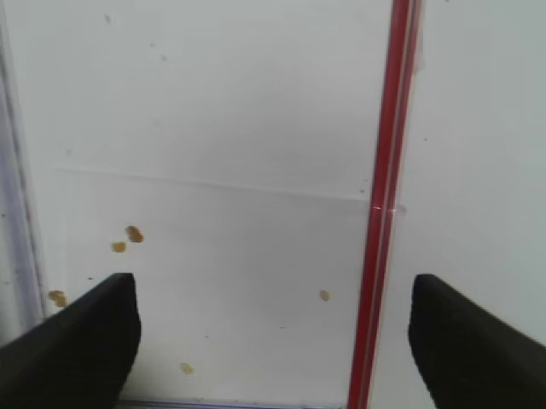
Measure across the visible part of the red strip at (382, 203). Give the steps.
True span: about 1.1 cm
Endpoints: (371, 203), (394, 205)
Apparent span = sqrt((394 - 371)^2 + (205 - 203)^2) = 23 px
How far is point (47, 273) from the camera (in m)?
0.200
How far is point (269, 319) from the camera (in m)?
0.207
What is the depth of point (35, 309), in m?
0.205
